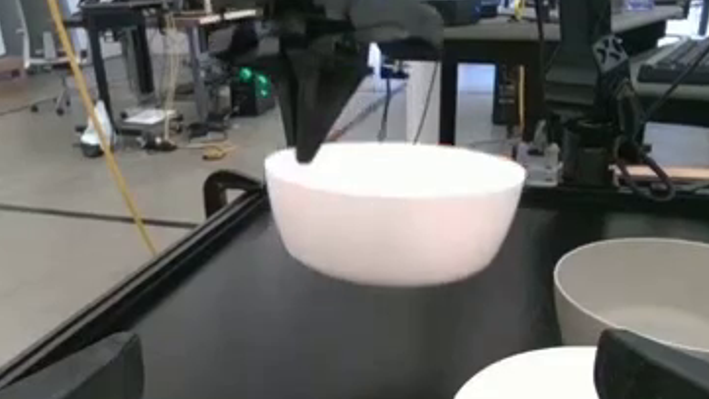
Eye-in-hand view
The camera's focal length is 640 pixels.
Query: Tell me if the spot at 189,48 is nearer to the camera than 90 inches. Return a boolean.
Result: False
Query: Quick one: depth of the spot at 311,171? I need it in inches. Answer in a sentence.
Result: In camera coordinates, the spot at 311,171 has a depth of 17.5 inches.
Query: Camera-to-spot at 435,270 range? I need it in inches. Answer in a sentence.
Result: The spot at 435,270 lies at roughly 13.9 inches from the camera.
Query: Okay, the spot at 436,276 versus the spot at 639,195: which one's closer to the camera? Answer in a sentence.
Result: Between the spot at 436,276 and the spot at 639,195, the one that comes first in depth is the spot at 436,276.
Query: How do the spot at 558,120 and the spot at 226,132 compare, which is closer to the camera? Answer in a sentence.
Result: In the depth comparison of the spot at 558,120 and the spot at 226,132, the closer one is the spot at 558,120.
